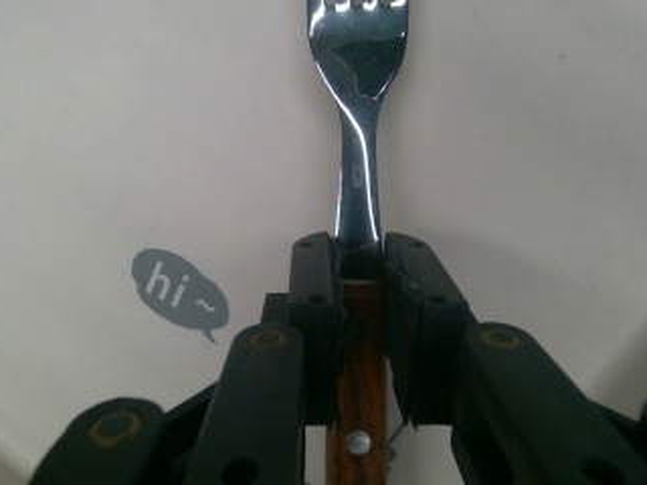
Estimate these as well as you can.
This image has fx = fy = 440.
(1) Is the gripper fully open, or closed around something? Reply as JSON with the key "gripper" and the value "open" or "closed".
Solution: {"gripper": "closed"}
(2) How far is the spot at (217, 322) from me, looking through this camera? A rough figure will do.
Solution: 13 centimeters
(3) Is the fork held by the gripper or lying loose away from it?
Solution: The fork is between the gripper's fingers, at its handle.
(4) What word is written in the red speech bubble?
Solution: The speech bubble is actually grey, and it reads "hi ~".
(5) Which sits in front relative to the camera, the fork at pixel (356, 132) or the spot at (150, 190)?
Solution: The fork at pixel (356, 132)
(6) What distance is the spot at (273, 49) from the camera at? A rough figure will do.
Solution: 12 centimeters
